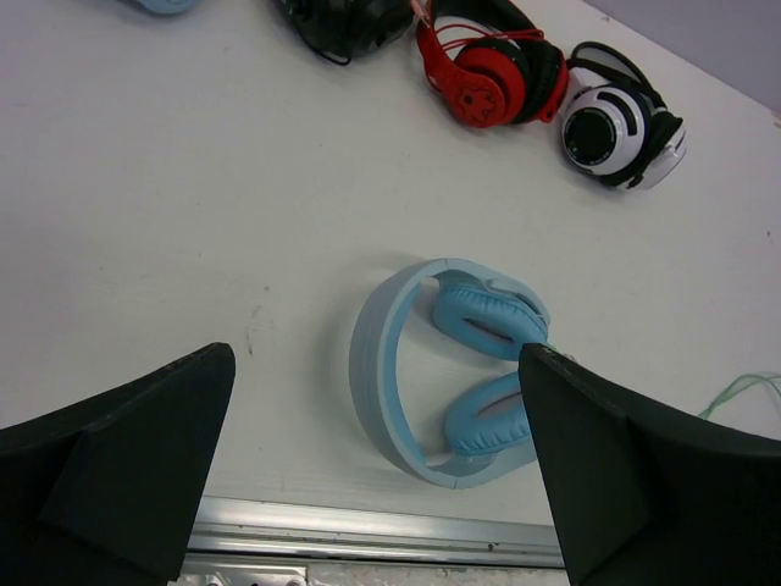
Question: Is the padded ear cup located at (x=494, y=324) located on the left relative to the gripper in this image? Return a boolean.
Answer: False

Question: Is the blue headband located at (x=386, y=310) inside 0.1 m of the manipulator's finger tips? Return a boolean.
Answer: False

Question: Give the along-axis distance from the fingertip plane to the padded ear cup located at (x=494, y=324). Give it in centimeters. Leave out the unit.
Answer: 15.8

